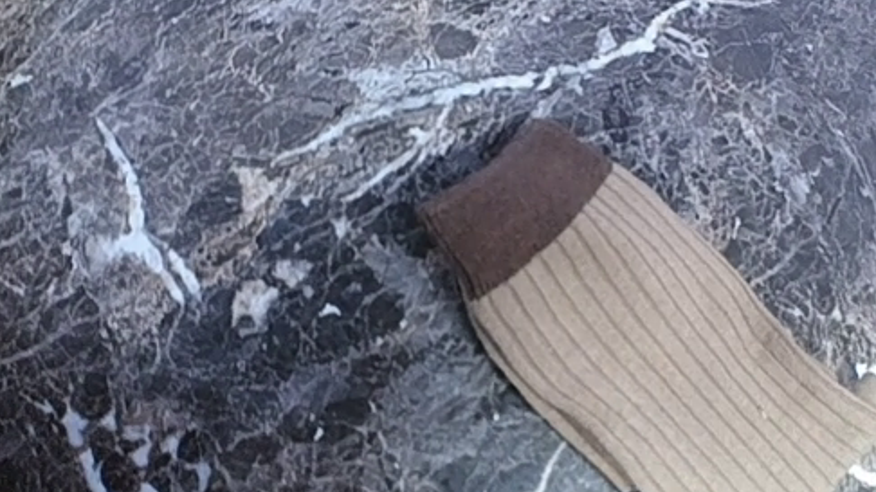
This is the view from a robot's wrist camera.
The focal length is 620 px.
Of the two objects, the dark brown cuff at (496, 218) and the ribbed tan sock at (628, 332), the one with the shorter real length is the dark brown cuff.
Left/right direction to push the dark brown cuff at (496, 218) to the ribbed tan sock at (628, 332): right.
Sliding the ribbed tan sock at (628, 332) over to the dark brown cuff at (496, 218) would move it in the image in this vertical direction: up.
